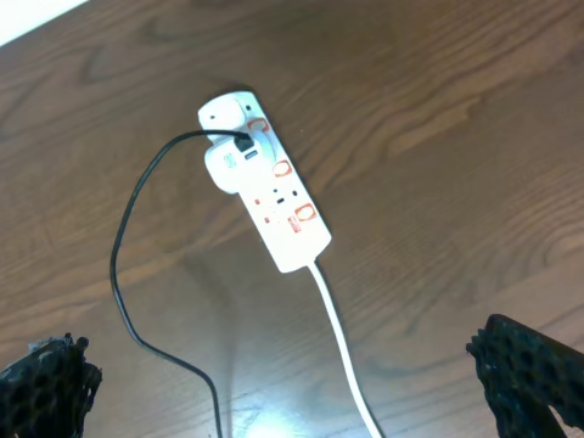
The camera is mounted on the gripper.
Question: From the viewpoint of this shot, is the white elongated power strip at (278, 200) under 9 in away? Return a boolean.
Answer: false

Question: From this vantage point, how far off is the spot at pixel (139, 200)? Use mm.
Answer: ~448 mm

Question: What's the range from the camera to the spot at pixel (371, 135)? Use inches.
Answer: ~17.8 in

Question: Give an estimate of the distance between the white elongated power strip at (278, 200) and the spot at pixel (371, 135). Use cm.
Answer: ~13.3 cm

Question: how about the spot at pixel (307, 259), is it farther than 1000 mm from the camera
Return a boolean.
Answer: false

